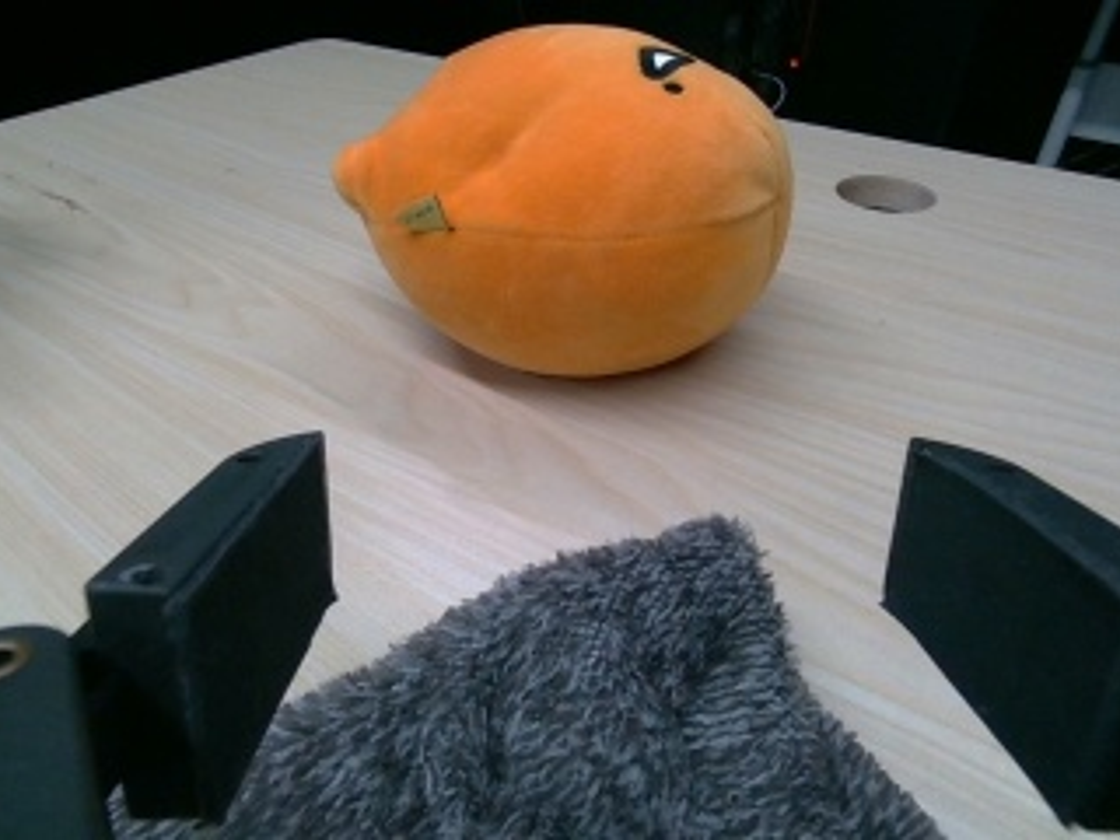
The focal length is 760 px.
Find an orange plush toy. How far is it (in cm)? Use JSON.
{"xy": [568, 187], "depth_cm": 21.6}
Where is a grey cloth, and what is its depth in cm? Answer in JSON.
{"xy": [593, 708], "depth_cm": 14.7}
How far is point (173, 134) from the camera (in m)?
0.502
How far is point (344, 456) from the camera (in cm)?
24.5
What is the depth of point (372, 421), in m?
0.259
